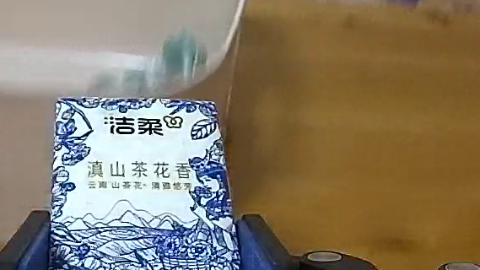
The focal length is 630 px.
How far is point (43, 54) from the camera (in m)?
0.467
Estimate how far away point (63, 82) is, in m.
0.442
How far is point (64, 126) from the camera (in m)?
0.155
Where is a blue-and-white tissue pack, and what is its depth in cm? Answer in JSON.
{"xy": [144, 201], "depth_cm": 14.0}
